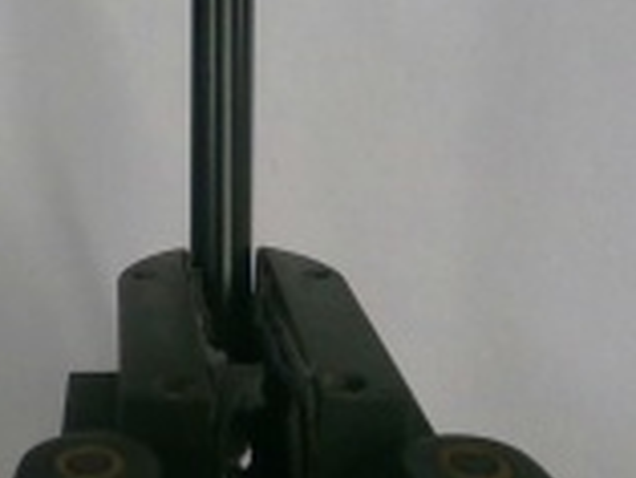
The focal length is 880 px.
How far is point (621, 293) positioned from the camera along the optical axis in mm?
200

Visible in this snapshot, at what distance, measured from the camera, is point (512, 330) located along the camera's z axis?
0.20 m

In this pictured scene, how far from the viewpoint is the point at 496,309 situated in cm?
19.6

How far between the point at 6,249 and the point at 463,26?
0.11 m

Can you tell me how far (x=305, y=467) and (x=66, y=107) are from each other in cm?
14.0

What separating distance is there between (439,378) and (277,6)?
9.0 centimetres

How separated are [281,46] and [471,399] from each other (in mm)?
87

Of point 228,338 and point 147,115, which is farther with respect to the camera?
point 147,115

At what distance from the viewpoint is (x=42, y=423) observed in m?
0.18

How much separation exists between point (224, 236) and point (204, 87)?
0.01 m

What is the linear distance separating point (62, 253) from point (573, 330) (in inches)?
4.29

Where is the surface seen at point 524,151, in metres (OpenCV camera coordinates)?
(0.043, -0.018, 0.204)

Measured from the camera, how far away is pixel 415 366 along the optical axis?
0.626ft

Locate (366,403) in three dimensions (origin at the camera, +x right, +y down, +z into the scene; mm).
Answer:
(4, 14, 75)

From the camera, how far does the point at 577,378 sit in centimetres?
19.4

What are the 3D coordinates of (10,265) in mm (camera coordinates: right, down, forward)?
(-67, 6, 184)

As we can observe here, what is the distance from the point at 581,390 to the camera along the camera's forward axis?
19.4 centimetres

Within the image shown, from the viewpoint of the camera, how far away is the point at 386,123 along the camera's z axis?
0.20m

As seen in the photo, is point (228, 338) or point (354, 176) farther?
point (354, 176)

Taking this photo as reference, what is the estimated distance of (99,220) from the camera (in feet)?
0.62
